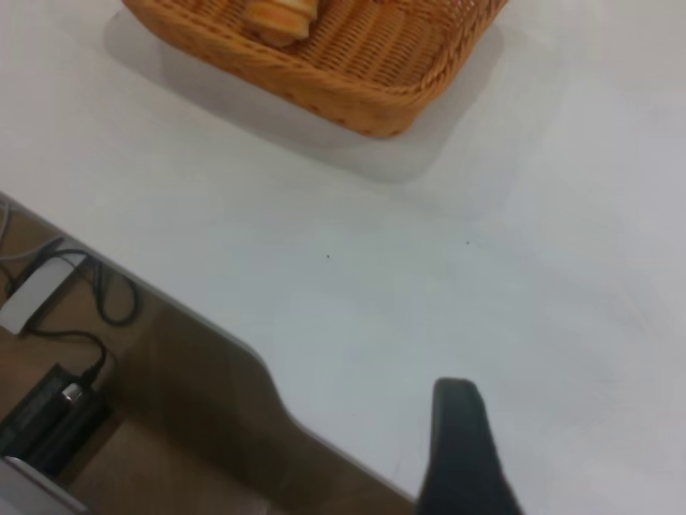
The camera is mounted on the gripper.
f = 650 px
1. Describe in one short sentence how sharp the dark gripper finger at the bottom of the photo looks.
The dark gripper finger looks blurry and out of focus.
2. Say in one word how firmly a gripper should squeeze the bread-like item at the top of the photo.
Gently
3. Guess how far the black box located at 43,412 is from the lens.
The camera is 1.110 m from the black box located at 43,412.
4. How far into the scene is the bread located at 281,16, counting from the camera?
Roughly 0.498 m.
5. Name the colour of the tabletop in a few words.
White or very light grey
